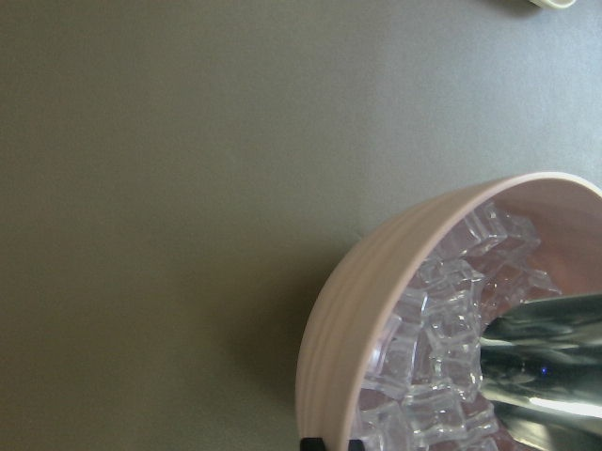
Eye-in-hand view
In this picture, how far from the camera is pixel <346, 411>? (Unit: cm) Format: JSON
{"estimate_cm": 12.6}

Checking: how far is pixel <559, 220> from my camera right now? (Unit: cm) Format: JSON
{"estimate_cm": 20.2}

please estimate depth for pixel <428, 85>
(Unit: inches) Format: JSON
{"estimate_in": 10.7}

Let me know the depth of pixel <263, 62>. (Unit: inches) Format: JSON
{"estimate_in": 8.7}

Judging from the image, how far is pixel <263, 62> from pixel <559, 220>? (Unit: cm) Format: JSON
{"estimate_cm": 16.1}

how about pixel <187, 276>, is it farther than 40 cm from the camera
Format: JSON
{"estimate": false}

